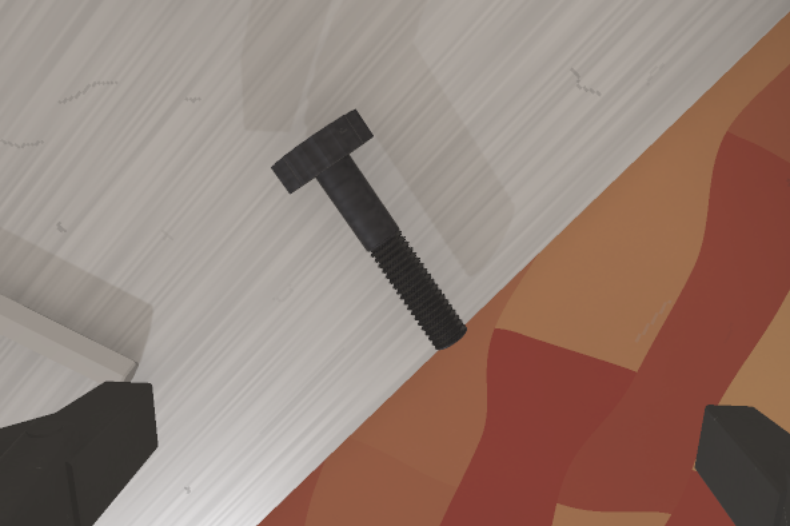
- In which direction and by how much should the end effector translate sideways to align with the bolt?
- 1.1 cm left
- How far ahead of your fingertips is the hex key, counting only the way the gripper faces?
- 2.2 cm
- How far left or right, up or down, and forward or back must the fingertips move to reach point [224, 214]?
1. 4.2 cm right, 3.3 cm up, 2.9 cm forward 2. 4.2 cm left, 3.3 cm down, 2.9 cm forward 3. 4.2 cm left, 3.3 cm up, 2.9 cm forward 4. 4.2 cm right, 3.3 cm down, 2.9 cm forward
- 3
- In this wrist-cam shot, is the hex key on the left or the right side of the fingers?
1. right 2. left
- 2
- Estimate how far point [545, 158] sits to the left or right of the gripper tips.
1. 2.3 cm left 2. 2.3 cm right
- 2
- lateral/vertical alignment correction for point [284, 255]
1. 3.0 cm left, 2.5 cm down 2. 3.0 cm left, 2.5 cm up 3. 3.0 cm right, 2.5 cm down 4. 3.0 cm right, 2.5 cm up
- 2
